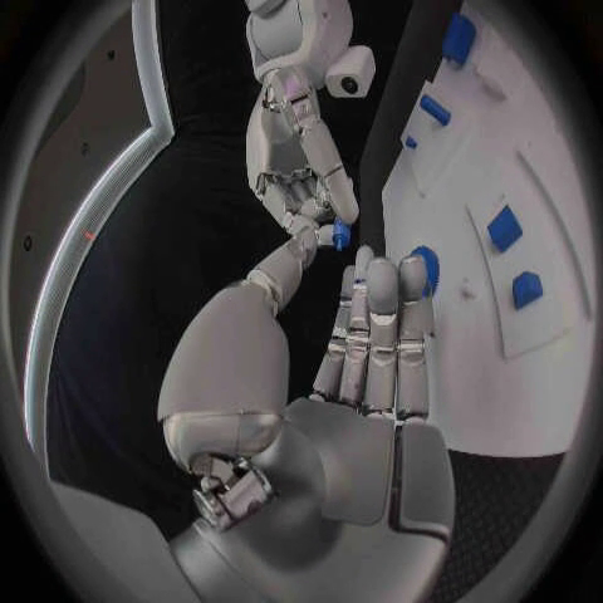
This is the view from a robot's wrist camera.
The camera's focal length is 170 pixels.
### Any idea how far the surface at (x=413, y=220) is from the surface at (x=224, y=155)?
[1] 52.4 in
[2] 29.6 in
1

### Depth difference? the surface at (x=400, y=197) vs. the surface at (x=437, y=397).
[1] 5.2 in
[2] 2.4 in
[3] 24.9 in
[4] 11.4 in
1

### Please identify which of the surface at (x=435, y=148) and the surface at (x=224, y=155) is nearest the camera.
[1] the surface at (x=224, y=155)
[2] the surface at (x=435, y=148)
2

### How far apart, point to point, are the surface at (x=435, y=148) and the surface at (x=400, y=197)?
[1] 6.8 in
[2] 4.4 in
2

